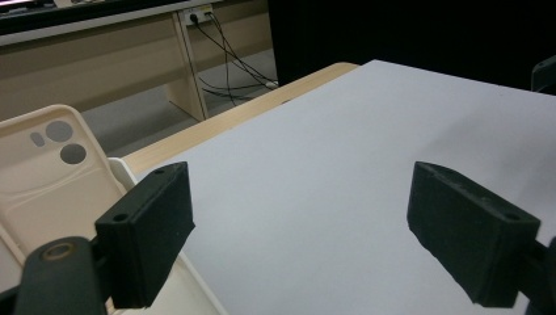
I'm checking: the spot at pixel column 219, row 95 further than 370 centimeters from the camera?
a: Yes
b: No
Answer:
b: No
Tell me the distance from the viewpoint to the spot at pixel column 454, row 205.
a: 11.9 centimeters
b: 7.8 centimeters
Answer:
b: 7.8 centimeters
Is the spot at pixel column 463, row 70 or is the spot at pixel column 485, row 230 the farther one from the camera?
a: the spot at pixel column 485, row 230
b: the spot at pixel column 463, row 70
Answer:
b: the spot at pixel column 463, row 70
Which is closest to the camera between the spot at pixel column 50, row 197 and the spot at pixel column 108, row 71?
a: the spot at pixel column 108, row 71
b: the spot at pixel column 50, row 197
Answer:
b: the spot at pixel column 50, row 197
